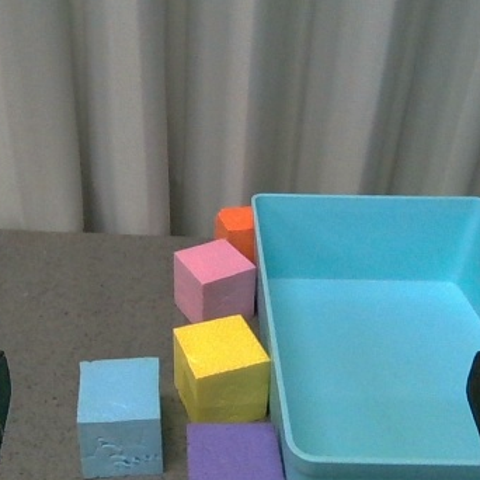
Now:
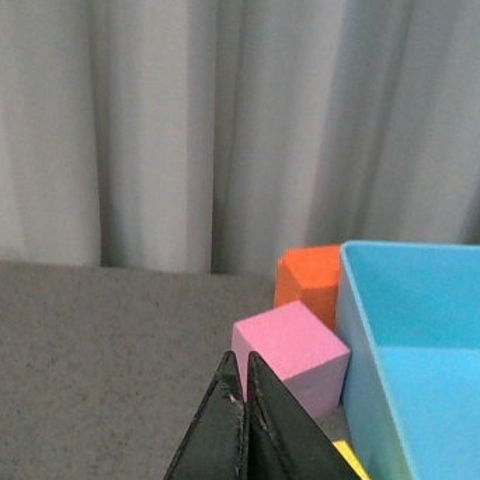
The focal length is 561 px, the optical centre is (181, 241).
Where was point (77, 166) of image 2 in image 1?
[63, 150]
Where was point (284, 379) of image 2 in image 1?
[204, 283]
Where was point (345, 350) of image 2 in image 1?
[252, 266]
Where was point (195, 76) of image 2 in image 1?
[148, 79]
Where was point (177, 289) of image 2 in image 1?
[141, 245]
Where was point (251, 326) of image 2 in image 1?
[186, 253]
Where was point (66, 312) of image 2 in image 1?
[55, 261]
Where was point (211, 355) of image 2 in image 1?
[163, 287]
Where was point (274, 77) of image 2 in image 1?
[210, 80]
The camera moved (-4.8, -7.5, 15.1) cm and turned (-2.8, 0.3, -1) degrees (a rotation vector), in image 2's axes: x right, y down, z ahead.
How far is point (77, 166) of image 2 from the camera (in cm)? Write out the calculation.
In image 1: (63, 150)
Lens distortion: small
With the camera's turn undone = (63, 150) rotated by (2.8, -0.3, 1) degrees = (61, 119)
Disparity in y = 119 - 166 = -47 px
Pixels from centre = 119 - 241 = -122 px
Depth = (focal length * move down - pixels from centre * move ahead) / disparity = (561 * (-7.5) - (-122) * 15.1) / (-47) = (-4207.5 - (-1842.2)) / (-47) = -2365.3 / (-47) = 50.3 cm
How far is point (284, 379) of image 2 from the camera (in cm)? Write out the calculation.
In image 1: (204, 283)
Lens distortion: small
With the camera's turn undone = (204, 283) rotated by (2.8, -0.3, 1) degrees = (201, 256)
Disparity in y = 256 - 379 = -123 px
Pixels from centre = 256 - 241 = 15 px
Depth = (focal length * move down - pixels from centre * move ahead) / disparity = (561 * (-7.5) - 15 * 15.1) / (-123) = (-4207.5 - 226.5) / (-123) = -4434 / (-123) = 36.0 cm
